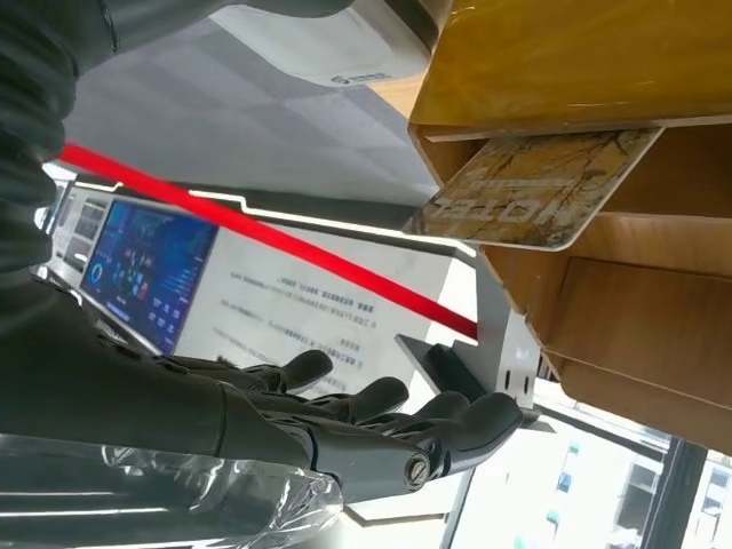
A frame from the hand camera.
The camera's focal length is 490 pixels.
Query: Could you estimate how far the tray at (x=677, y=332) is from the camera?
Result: ~20.2 cm
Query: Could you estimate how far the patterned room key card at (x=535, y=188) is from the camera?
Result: ~12.0 cm
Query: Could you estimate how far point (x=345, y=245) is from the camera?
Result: ~402.5 cm
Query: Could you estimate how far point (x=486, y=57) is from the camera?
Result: ~15.6 cm
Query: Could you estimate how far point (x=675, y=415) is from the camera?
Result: ~21.2 cm
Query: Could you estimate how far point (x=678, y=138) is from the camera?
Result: ~13.6 cm
